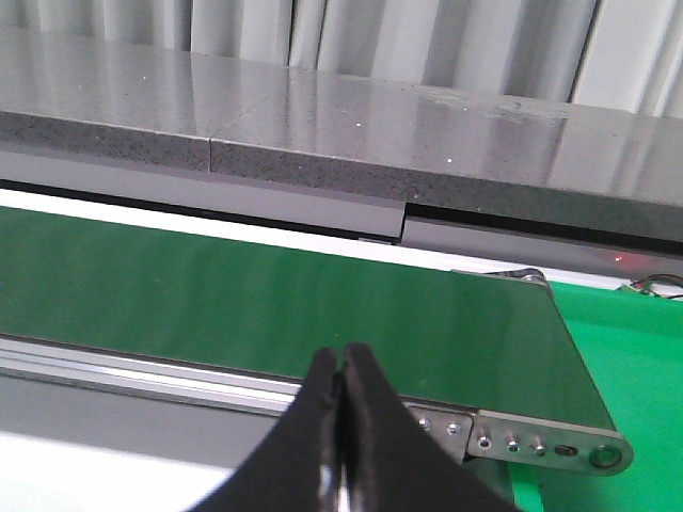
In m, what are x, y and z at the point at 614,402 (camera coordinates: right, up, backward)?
(0.208, -0.120, -0.401)

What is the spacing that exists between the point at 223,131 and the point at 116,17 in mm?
723

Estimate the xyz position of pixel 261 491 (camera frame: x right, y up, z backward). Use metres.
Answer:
(-0.009, -0.030, -0.064)

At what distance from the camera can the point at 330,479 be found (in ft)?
0.222

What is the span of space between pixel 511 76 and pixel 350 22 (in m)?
0.360

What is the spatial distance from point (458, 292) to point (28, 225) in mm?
329

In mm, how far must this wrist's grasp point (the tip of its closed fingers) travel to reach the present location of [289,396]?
178

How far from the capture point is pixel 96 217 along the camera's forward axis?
1.901 feet

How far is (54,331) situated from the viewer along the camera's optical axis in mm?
297

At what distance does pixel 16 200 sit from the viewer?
592mm

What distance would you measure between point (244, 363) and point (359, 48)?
0.973m

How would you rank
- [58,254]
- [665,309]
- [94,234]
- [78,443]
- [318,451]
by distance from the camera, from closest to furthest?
[318,451], [78,443], [58,254], [94,234], [665,309]

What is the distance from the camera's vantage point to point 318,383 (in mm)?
94

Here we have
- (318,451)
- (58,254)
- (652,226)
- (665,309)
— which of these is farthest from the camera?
(652,226)

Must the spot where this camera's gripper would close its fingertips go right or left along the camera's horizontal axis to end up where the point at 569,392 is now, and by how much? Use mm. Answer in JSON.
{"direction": "right", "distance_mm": 127}

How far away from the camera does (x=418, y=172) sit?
561 millimetres

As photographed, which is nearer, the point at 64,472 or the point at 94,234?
the point at 64,472

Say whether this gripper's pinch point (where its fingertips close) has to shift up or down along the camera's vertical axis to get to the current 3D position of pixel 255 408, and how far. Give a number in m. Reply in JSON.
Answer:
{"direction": "down", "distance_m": 0.059}

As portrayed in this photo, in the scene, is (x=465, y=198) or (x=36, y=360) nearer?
(x=36, y=360)

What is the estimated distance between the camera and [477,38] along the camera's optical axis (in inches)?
43.14

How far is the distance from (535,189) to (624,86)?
0.687 m

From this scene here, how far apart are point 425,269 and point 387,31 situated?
841 millimetres

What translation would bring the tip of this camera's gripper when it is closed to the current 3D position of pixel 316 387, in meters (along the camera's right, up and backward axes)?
(-0.007, 0.007, 0.024)

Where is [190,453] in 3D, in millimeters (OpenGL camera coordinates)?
(-89, -127, -320)

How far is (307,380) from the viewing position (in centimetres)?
9.6

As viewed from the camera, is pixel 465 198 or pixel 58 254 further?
pixel 465 198

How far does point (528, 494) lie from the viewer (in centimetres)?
28.3
